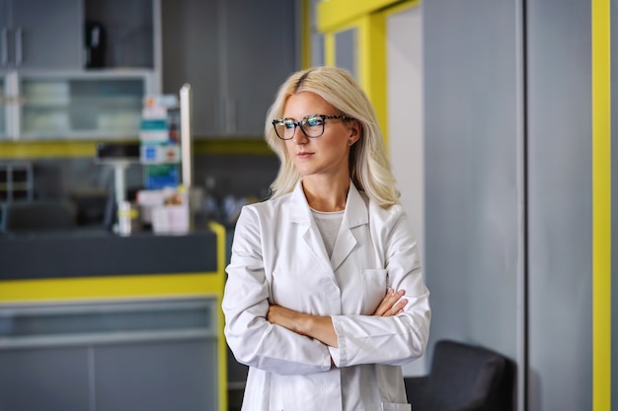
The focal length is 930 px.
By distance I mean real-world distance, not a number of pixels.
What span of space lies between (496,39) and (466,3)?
0.34 meters

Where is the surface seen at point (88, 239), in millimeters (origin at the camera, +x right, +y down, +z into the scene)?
(-1027, 161, 4305)

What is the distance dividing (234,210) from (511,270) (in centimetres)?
341

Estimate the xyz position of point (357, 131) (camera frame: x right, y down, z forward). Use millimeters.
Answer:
(117, -178, 2223)

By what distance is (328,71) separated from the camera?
2.13 meters

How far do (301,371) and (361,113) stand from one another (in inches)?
23.9

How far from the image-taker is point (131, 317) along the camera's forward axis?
4.38 m

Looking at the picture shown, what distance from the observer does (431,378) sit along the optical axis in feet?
11.8

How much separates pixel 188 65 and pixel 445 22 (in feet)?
10.4

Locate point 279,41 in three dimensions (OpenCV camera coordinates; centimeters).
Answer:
(-21, -119, 673)

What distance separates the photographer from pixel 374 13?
4773mm

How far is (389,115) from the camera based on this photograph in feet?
16.2

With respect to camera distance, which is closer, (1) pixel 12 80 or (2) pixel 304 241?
(2) pixel 304 241

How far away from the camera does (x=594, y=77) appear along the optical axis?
2.69 m

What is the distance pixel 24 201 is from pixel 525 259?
178 inches

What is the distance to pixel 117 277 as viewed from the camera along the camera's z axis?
434 cm

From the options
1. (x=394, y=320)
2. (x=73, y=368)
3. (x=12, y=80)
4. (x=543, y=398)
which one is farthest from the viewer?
(x=12, y=80)

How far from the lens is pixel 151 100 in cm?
476

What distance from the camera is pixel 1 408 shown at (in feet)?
13.9

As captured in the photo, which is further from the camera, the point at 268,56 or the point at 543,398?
the point at 268,56

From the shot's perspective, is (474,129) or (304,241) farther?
(474,129)

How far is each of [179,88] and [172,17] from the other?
502mm

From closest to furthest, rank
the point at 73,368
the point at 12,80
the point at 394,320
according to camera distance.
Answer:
1. the point at 394,320
2. the point at 73,368
3. the point at 12,80
